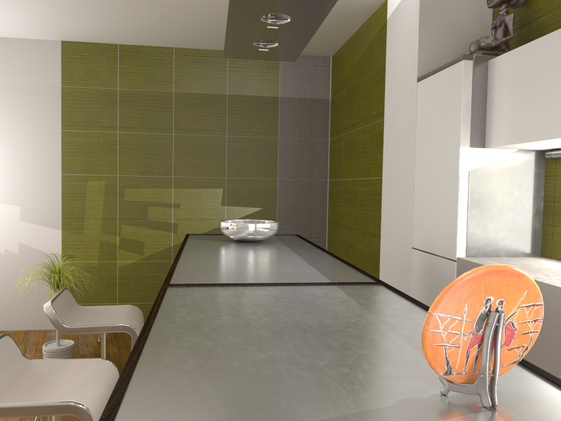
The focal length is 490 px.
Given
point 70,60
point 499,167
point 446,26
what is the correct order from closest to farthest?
point 499,167, point 446,26, point 70,60

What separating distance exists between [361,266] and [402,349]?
10.1 ft

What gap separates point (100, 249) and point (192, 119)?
1.55 m

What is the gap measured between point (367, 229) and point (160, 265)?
7.12ft

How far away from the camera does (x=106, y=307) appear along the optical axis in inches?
105

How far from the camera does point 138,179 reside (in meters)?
4.74

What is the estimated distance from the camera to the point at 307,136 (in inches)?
195

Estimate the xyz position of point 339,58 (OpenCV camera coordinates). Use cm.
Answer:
(56, -145, 466)

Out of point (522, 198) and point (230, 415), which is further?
point (522, 198)

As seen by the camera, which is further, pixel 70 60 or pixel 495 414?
pixel 70 60

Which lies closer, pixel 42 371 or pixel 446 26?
pixel 42 371

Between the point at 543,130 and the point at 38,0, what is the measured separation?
11.5ft

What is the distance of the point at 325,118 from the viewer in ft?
16.3

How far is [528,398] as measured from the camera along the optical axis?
679mm

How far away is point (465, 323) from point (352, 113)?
372 cm

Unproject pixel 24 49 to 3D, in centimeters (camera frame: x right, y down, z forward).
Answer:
(-238, -150, 453)

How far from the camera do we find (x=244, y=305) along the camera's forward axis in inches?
46.6

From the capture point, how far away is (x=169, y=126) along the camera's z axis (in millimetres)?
4756

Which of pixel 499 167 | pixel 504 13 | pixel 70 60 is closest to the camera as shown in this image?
pixel 499 167

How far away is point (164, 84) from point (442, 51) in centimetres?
278

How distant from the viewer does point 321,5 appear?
4.97 ft

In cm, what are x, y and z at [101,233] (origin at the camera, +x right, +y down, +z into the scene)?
(-174, 23, 471)

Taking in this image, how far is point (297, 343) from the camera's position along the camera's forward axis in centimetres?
90
